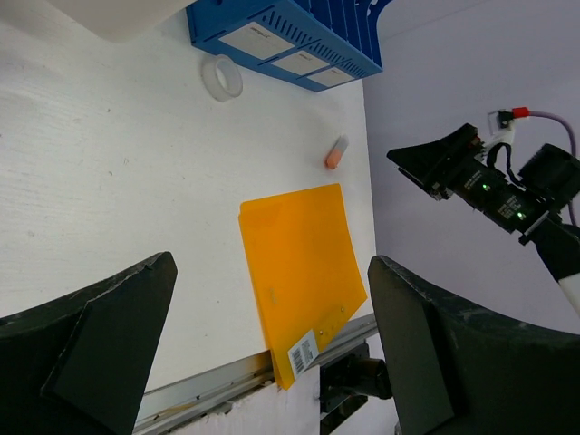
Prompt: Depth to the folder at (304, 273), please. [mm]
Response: about 548 millimeters

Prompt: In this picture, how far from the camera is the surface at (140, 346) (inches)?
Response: about 4.6 inches

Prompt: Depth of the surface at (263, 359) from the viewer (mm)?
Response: about 457 millimeters

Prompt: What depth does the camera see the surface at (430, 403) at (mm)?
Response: about 87 millimeters

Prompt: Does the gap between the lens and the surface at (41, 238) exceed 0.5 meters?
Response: no

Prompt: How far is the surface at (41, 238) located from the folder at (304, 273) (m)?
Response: about 0.366 meters

